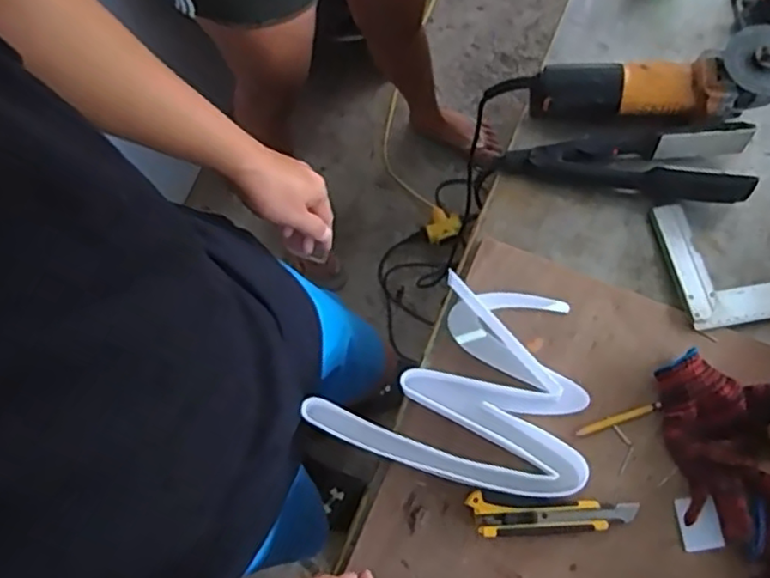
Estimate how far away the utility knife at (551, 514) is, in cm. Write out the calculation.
Edges: (464, 503), (635, 517)
True size across the view ≈ 16.9 cm
Size in pixels = √((635 − 464)² + (517 − 503)²) = 172 px
Focal length ≈ 670 px
Depth = focal length × true size ÷ size in pixels = 670 × 16.9 ÷ 172 = 65.8 cm
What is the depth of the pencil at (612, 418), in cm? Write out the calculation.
Edges: (575, 434), (660, 404)
True size across the view ≈ 9.2 cm
Size in pixels = √((660 − 575)² + (434 − 404)²) = 90 px
Depth = focal length × true size ÷ size in pixels = 670 × 9.2 ÷ 90 = 68.5 cm
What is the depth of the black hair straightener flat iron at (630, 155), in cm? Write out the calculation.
Edges: (494, 164), (744, 149)
True size across the view ≈ 28.2 cm
Size in pixels = √((744 − 494)² + (164 − 149)²) = 250 px
Depth = focal length × true size ÷ size in pixels = 670 × 28.2 ÷ 250 = 75.6 cm
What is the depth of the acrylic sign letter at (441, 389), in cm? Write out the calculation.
Edges: (302, 407), (588, 479)
True size across the view ≈ 30.2 cm
Size in pixels = √((588 − 302)² + (479 − 407)²) = 295 px
Depth = focal length × true size ÷ size in pixels = 670 × 30.2 ÷ 295 = 68.6 cm
